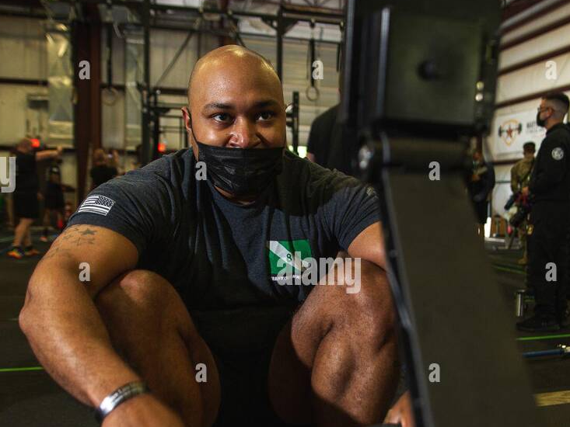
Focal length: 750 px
Depth to the black face mask at pixel 241,168, please.
1. 2.95 metres
2. 1.42 metres
2. 1.42 metres
